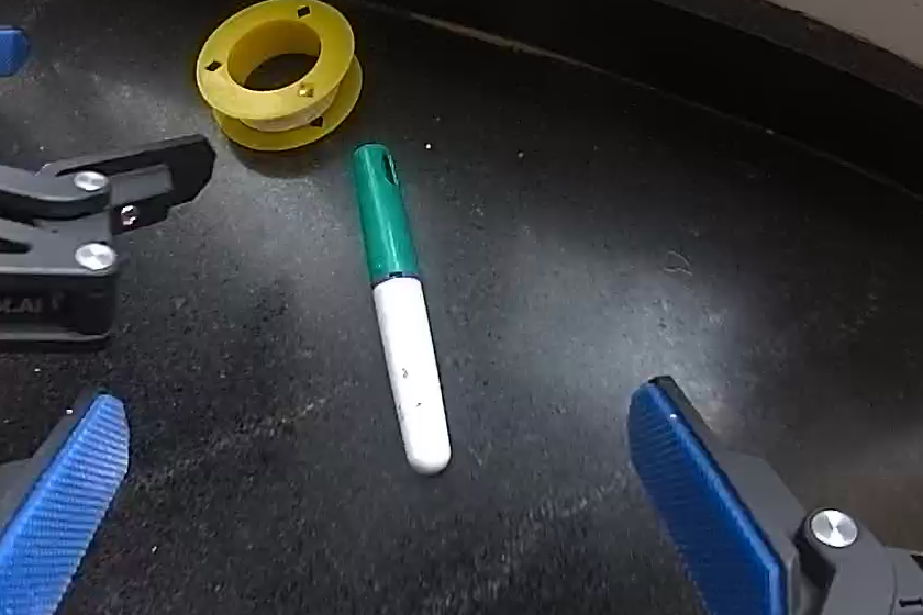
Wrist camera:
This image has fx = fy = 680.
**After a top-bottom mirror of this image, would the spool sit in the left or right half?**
left

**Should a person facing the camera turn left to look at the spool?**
no

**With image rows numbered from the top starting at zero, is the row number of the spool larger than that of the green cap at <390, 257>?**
no

